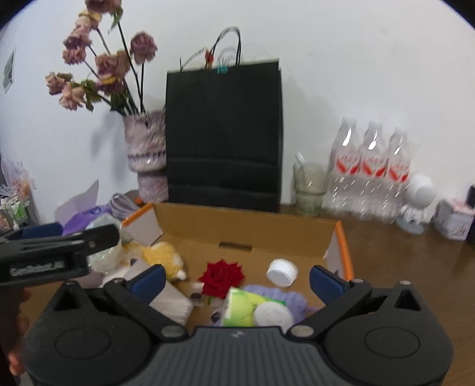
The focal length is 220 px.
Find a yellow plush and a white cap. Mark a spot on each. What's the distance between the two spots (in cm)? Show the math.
Yellow plush: pixel (162, 255), depth ≈ 28.6 cm
White cap: pixel (282, 272), depth ≈ 27.7 cm
Offset across the image ≈ 16.3 cm
Depth offset = 28.6 - 27.7 = 0.9 cm
Distance = √(offset across the image² + depth offset²) = √(16.3² + 0.9²) = 16.3 cm
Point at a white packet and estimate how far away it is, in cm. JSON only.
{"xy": [171, 303], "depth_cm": 21.6}
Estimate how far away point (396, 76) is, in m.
0.332
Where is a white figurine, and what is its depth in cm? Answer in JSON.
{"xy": [417, 205], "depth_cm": 39.0}
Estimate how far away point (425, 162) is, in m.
0.392
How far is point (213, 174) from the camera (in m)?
0.463
